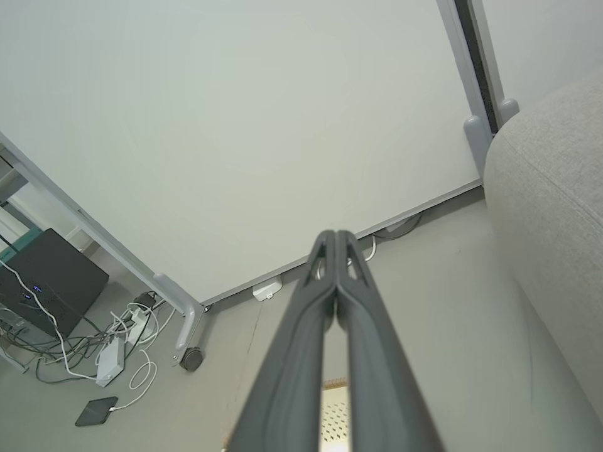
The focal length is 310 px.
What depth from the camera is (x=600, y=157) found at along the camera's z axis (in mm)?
236

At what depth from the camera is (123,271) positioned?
2229mm

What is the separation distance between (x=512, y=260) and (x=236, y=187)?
0.621m

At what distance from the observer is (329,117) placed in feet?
2.209

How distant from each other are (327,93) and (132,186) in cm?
53.7

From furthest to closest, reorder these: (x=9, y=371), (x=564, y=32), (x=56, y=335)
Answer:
(x=9, y=371)
(x=56, y=335)
(x=564, y=32)

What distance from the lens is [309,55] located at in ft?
1.990

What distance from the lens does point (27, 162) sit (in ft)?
2.632

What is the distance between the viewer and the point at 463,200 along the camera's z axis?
81.7cm

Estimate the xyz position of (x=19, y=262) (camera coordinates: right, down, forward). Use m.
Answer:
(-1.477, 0.193, 1.727)

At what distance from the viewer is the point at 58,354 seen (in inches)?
64.99

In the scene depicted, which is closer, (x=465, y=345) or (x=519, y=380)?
(x=519, y=380)

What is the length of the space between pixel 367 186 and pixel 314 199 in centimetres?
14.1

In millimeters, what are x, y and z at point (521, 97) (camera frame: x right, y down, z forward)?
(480, -283, 608)

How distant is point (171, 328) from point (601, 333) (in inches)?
49.95

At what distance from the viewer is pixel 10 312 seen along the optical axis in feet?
5.191

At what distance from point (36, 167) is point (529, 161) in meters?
1.034

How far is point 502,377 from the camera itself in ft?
1.523

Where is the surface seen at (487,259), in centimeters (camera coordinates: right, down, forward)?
(41.4, 7.6, 64.0)

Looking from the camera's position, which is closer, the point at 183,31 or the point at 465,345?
the point at 465,345

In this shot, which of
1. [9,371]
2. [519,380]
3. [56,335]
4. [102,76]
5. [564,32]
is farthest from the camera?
[9,371]

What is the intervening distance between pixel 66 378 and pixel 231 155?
1.348 meters

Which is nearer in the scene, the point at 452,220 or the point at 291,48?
the point at 291,48
